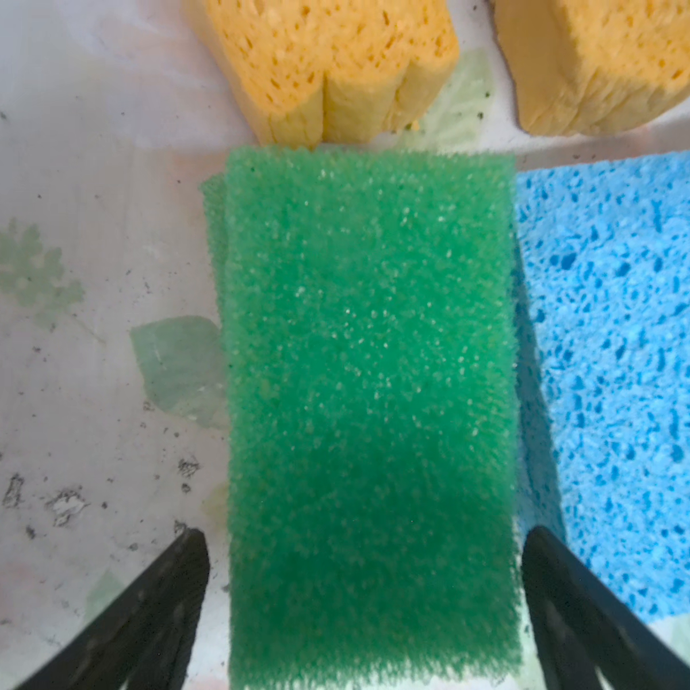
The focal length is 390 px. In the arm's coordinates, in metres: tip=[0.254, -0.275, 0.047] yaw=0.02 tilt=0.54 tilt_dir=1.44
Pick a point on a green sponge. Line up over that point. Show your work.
Green sponge: at (364, 250)
Where the gripper would land: (364, 557)
Offset right in the picture ≈ -0.001 m
Offset up in the picture ≈ 0.068 m
Picture right, in the arm's axes = (cos(yaw), sin(yaw)) = (cos(0.02), sin(0.02)) = (1.000, 0.020)
Picture up, in the arm's axes = (-sin(yaw), cos(yaw)) = (-0.020, 1.000)
Move = offset right × picture right + offset up × picture up = -0.001 × (1.000, 0.020) + 0.068 × (-0.020, 1.000) = (-0.002, 0.068) m
New position = tip + move = (0.254, -0.275) + (-0.002, 0.068) = (0.252, -0.207) m
Length of the move = √((-0.002)² + 0.068²) = 0.068 m
Lined up before moving (within 0.02 m)? 0.068 ≥ 0.02, so no
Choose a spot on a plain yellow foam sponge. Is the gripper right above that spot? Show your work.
Plain yellow foam sponge: at (605, 61)
Where the gripper would land: (364, 557)
Offset right in the picture ≈ 0.068 m
Offset up in the picture ≈ 0.122 m
Picture right, in the arm's axes = (cos(yaw), sin(yaw)) = (cos(0.02), sin(0.02)) = (1.000, 0.020)
Picture up, in the arm's axes = (-sin(yaw), cos(yaw)) = (-0.020, 1.000)
Move = offset right × picture right + offset up × picture up = 0.068 × (1.000, 0.020) + 0.122 × (-0.020, 1.000) = (0.066, 0.123) m
New position = tip + move = (0.254, -0.275) + (0.066, 0.123) = (0.320, -0.152) m
Length of the move = √(0.066² + 0.123²) = 0.140 m
Lined up (within 0.02 m)? 0.140 ≥ 0.02, so no
